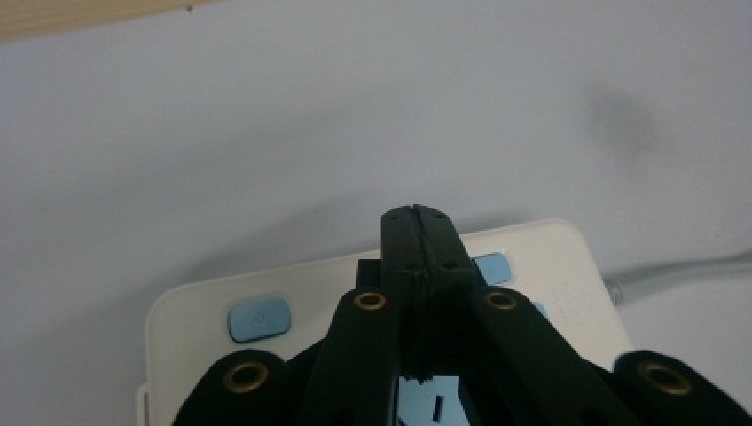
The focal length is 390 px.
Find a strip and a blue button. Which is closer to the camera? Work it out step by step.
Strip: at (548, 267), depth ≈ 15.2 cm
Blue button: at (259, 318), depth ≈ 11.9 cm
Depths: 11.9 < 15.2
Answer: blue button
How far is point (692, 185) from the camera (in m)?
0.235
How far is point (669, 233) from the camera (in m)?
0.217
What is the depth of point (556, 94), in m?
0.235
